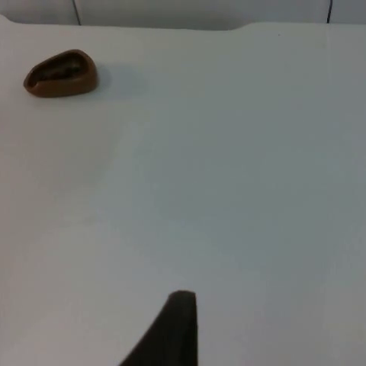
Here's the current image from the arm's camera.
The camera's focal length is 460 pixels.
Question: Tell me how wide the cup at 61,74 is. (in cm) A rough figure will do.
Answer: 5 cm, roughly.

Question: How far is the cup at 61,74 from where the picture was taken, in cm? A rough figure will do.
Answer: The camera is 61 cm from the cup at 61,74.

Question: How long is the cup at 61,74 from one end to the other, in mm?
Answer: Roughly 94 mm at its longest.

